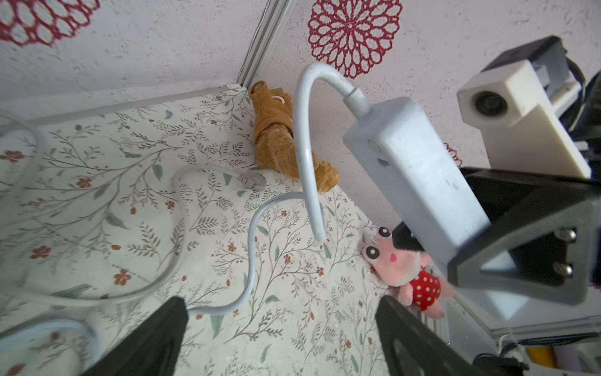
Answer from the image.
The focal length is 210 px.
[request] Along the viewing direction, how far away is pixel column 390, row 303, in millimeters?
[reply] 88
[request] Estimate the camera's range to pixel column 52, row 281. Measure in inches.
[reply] 8.2
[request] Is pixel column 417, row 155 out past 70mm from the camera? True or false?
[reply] True
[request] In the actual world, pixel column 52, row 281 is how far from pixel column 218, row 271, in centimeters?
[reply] 17.4
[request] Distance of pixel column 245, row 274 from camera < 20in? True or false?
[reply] True
